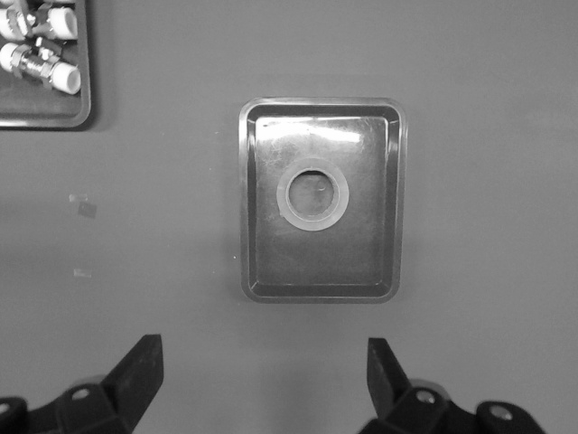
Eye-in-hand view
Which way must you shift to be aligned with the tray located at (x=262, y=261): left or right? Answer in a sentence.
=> The answer is left.
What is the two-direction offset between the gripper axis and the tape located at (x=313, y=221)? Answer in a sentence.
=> 5.2 cm to the right and 0.8 cm up should do it.
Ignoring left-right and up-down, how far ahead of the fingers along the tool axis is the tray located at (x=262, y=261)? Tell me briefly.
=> About 42.8 cm, forward only.
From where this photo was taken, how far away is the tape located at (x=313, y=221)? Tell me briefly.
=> Around 57.5 cm.
